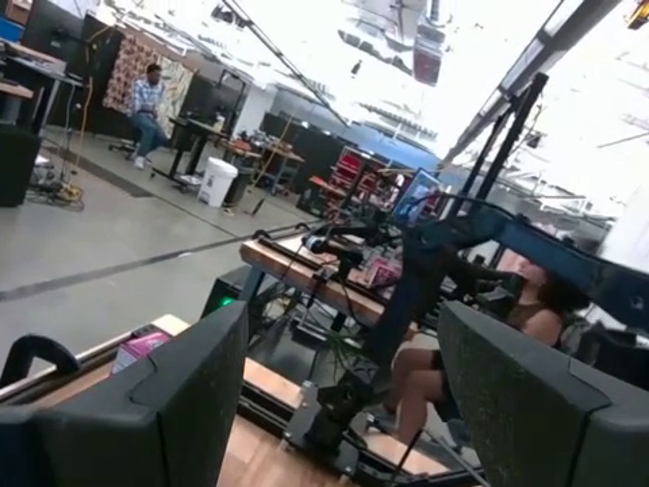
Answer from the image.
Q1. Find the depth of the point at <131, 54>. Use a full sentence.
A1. From the lens, the point at <131, 54> is about 5.15 meters away.

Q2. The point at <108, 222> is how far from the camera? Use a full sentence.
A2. Measured from the camera, the point at <108, 222> is 3.95 meters away.

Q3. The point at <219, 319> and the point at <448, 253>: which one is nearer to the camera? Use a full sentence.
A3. Of the point at <219, 319> and the point at <448, 253>, the one in front from the camera's view is the point at <219, 319>.

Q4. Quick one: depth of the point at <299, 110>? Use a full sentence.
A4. Judging by eye, the point at <299, 110> is 5.72 meters from the camera.

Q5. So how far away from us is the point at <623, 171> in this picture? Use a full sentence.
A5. From the lens, the point at <623, 171> is about 4.82 meters away.

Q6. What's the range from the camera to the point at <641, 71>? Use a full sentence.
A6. The camera sees the point at <641, 71> at a depth of 4.46 meters.

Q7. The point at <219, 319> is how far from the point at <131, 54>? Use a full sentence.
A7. The point at <131, 54> and the point at <219, 319> are 6.00 meters apart.

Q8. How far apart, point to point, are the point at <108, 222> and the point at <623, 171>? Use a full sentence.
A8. The vector from the point at <108, 222> to the point at <623, 171> has a length of 5.33 meters.

